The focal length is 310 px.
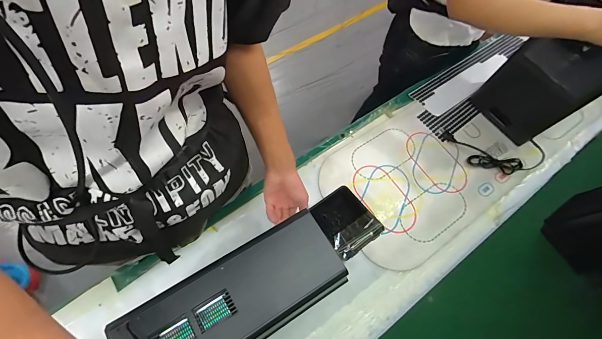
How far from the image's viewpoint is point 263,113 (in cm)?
48.4

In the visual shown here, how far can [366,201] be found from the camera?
755 millimetres

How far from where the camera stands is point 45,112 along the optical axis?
0.212m

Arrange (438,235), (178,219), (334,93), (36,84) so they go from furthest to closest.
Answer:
(334,93) > (438,235) > (178,219) > (36,84)

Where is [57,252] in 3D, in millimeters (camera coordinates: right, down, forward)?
(-343, 117, 422)

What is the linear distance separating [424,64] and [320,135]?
1.311 meters

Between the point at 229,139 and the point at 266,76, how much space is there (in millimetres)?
111

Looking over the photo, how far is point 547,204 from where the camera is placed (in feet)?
4.099

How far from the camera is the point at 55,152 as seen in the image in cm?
25.7

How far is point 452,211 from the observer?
2.505 feet

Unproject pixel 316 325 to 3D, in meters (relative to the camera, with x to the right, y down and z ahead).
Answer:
(0.032, 0.325, 0.631)

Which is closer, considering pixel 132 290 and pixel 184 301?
pixel 184 301

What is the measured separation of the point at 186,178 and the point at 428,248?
0.581 meters

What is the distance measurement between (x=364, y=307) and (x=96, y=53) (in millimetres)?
642

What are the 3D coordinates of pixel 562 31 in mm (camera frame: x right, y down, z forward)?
(478, -251, 578)

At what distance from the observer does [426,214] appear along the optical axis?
0.752 m

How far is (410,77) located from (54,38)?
0.878 m

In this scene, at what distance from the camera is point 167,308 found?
447 mm

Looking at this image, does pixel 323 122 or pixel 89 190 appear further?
pixel 323 122

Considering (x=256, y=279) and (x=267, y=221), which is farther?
(x=267, y=221)

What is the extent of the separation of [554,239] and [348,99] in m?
1.386

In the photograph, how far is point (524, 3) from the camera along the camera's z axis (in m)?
0.619

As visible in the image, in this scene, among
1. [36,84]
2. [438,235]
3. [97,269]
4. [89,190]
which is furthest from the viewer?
[438,235]
